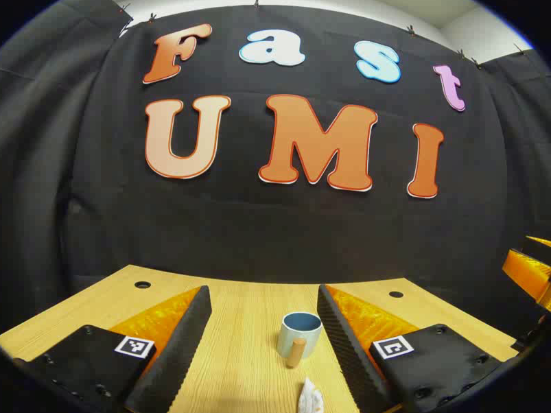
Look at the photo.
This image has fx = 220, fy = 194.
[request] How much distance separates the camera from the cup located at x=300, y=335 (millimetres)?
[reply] About 287 mm.
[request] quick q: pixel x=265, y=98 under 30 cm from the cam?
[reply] No
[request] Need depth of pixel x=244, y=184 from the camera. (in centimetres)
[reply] It's roughly 56.3 cm from the lens.
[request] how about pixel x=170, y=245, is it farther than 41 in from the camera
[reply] No
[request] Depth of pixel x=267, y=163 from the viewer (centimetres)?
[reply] 56.6 cm from the camera.
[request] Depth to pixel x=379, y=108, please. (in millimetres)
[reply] About 604 mm from the camera.
